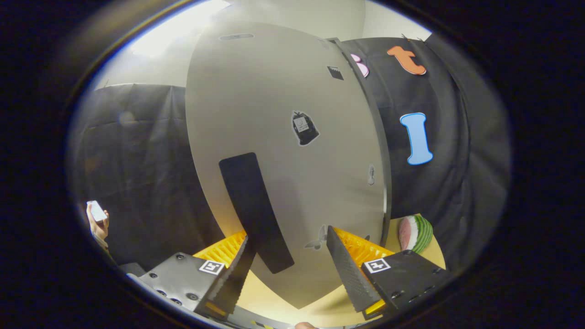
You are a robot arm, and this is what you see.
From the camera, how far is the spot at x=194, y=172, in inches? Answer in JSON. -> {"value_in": 31}
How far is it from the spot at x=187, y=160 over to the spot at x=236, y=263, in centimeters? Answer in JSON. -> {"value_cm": 94}
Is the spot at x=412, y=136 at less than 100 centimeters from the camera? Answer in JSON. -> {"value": true}
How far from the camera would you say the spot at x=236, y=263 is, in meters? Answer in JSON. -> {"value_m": 0.08}
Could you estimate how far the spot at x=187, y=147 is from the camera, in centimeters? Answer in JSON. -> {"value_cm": 75}
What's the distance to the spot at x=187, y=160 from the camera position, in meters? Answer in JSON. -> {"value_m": 0.75}
